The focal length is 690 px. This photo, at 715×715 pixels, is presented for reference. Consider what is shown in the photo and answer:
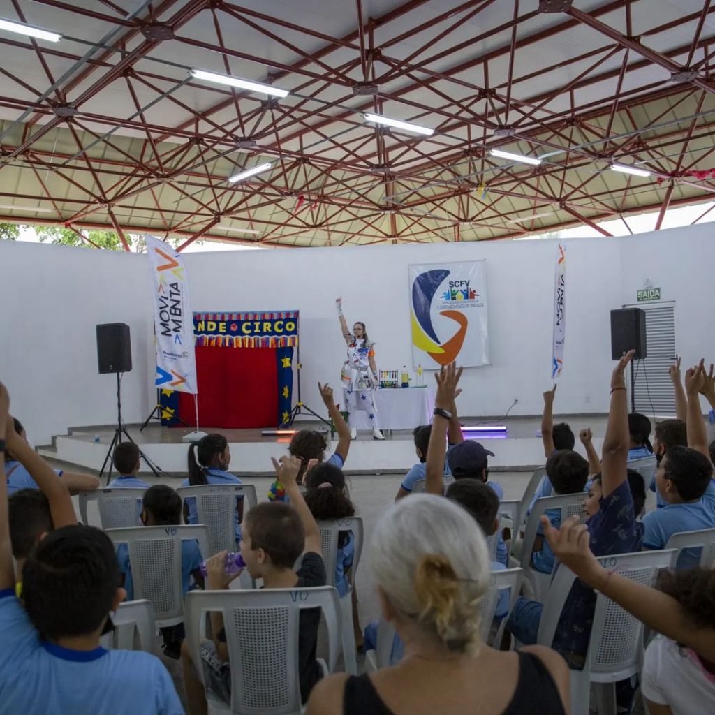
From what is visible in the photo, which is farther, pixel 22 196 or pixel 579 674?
pixel 22 196

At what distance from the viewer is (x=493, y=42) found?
9398 mm

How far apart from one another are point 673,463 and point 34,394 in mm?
9371

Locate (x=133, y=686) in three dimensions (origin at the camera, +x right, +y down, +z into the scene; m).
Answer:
(-0.43, 0.63, 1.33)

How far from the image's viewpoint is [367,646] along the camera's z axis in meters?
2.37

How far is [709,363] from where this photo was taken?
10148mm

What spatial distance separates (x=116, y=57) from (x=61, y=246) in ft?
9.60

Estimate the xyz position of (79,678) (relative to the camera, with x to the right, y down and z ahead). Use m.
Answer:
(-0.53, 0.61, 1.31)

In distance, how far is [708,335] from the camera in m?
10.0

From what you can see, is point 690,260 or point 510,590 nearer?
point 510,590

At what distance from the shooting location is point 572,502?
10.9ft

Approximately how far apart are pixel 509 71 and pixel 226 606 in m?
8.29

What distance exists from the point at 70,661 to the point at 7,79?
411 inches

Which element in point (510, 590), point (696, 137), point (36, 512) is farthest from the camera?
point (696, 137)

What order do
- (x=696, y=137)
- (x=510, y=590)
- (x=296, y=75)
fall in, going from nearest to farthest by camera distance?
(x=510, y=590)
(x=296, y=75)
(x=696, y=137)

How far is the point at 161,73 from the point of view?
9820 mm

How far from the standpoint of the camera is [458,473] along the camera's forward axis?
3.29 m

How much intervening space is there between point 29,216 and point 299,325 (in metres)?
8.36

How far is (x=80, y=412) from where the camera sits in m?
10.4

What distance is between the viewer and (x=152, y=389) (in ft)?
36.7

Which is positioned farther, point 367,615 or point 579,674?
point 367,615

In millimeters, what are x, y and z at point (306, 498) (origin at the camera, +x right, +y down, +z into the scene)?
(-226, 621, 3039)

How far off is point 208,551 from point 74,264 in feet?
28.2
